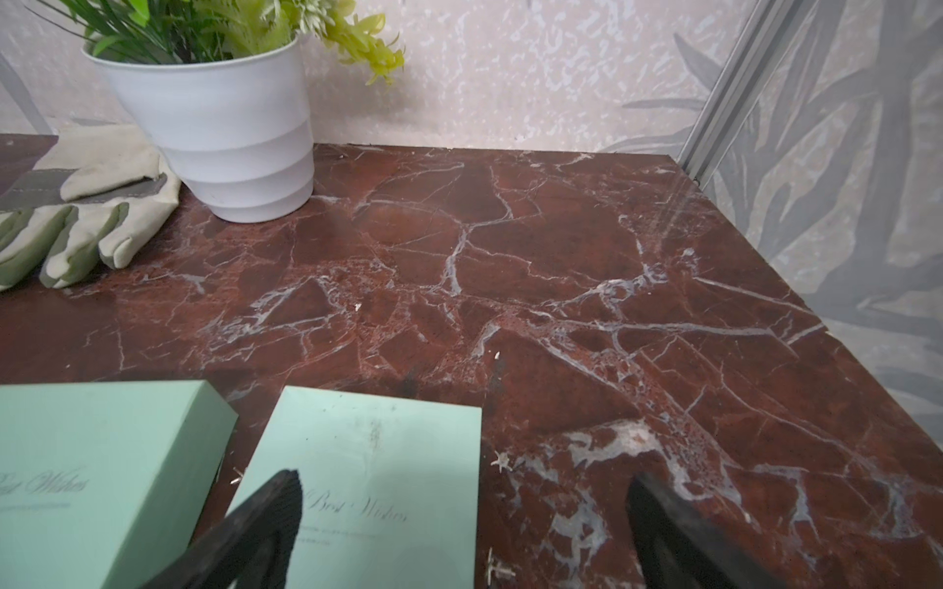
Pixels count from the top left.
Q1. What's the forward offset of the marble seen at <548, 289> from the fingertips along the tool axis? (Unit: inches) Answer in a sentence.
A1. Along where the gripper points, the separation between its tips and the marble seen at <548, 289> is 7 in.

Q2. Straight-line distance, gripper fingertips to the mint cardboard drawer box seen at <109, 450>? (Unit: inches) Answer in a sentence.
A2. The distance separating the mint cardboard drawer box seen at <109, 450> from the fingertips is 6 in.

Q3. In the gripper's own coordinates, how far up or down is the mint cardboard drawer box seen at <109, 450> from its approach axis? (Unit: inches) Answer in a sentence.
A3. The up/down offset of the mint cardboard drawer box seen at <109, 450> from the tool axis, in the gripper frame, is 1 in down.

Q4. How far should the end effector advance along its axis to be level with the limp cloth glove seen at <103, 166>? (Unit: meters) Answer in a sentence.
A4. The approach-axis offset between the TCP and the limp cloth glove seen at <103, 166> is 0.25 m.

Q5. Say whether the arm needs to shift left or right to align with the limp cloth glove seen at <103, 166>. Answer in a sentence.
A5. From the hand's current position, the limp cloth glove seen at <103, 166> is to the left.

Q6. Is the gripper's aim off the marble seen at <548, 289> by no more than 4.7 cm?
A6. Nope.

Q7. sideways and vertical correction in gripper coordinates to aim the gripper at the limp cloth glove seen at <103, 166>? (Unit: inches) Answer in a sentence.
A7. The in-plane displacement from the gripper axis to the limp cloth glove seen at <103, 166> amounts to 13 in left and 2 in up.

